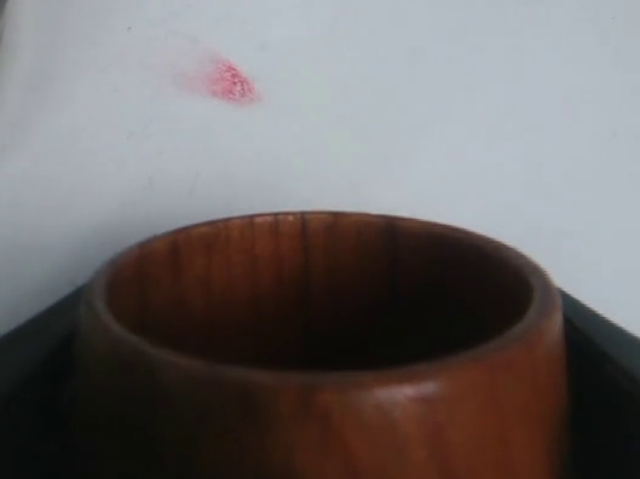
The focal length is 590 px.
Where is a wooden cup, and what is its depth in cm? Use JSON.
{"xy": [323, 419], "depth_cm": 6.3}
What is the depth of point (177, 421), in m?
0.067
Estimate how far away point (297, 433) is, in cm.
6.3
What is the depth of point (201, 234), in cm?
11.9
